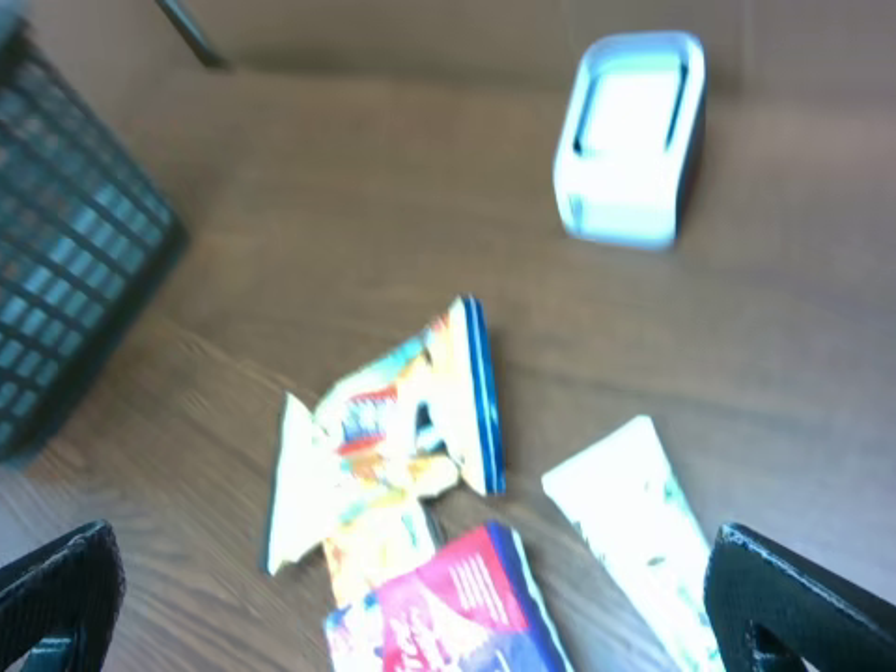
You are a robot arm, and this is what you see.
**In the direction the gripper is pointing, how far off is the small white box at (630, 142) in mm? Answer in JSON.**
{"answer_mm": 373}

**Align with the small white box: left or right? Answer in JSON.**
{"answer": "right"}

**My fingers vs the Pantene tube at (613, 488): how far apart, left to right in mm? Answer in JSON. Use signs: + is right.**
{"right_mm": 119}

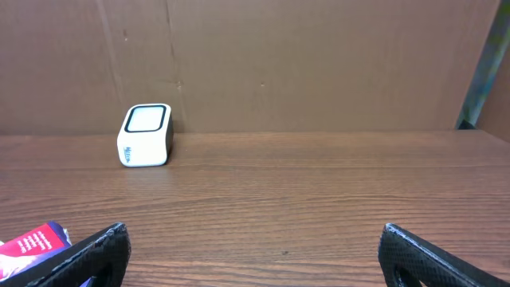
**In the direction the gripper is pointing, how far off is the small white box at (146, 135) in mm? Answer in JSON.**
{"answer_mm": 373}

**Align with the small white box: left or right? Answer in JSON.**
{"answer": "left"}

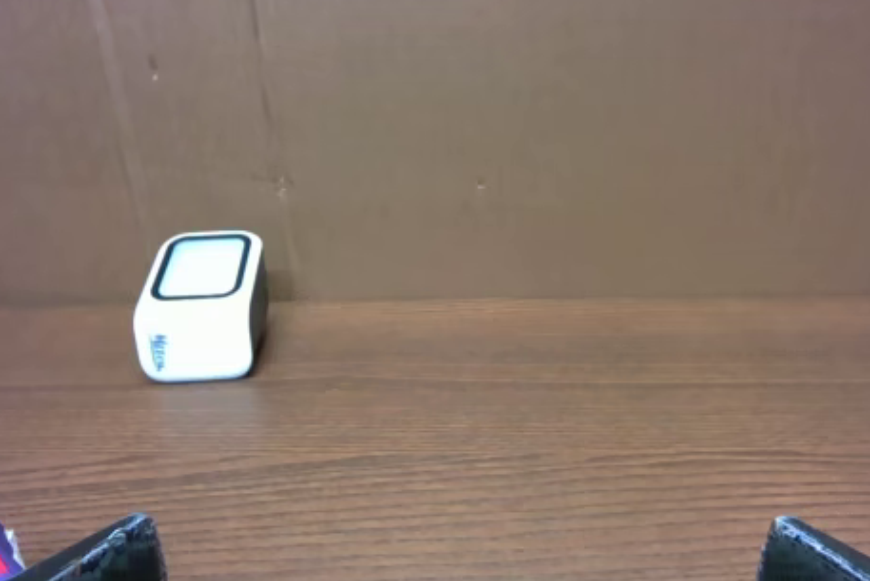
**In the direction the gripper is pointing, how far off is the small white box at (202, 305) in mm? Answer in JSON.**
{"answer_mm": 373}

**Align with the small white box: left or right? Answer in JSON.**
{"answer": "left"}

